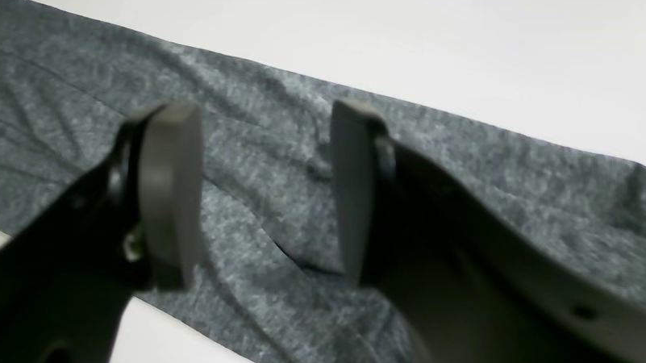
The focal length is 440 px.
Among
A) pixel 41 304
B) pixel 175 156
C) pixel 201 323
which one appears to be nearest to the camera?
pixel 41 304

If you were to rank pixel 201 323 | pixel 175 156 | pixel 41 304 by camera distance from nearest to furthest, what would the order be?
pixel 41 304 → pixel 175 156 → pixel 201 323

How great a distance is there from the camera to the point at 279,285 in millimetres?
254

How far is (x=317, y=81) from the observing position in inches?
11.13

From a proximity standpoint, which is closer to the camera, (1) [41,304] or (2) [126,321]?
(1) [41,304]

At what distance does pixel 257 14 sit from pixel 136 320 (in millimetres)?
216

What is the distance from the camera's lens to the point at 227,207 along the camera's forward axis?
258 mm

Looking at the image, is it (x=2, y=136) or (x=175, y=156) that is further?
(x=2, y=136)

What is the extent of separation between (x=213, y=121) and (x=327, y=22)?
0.346 feet

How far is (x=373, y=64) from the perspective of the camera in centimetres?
29.2

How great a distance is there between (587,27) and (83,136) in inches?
13.13

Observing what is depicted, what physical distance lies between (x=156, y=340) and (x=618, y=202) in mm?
270

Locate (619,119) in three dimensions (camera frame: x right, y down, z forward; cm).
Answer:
(17.1, -3.7, 28.0)

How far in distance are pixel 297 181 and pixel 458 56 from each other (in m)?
0.134

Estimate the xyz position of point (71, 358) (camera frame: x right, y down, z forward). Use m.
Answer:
(-0.040, 0.028, 0.068)

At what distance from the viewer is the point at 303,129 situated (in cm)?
27.0

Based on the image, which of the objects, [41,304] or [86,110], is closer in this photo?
[41,304]

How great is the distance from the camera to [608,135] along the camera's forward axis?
10.97 inches

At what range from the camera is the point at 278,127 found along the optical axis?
0.892 feet

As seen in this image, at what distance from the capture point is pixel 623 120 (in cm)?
28.0

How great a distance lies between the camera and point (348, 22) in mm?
299

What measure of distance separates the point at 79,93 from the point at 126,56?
0.041 metres

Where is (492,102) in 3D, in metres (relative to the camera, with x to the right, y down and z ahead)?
(0.102, -0.049, 0.285)
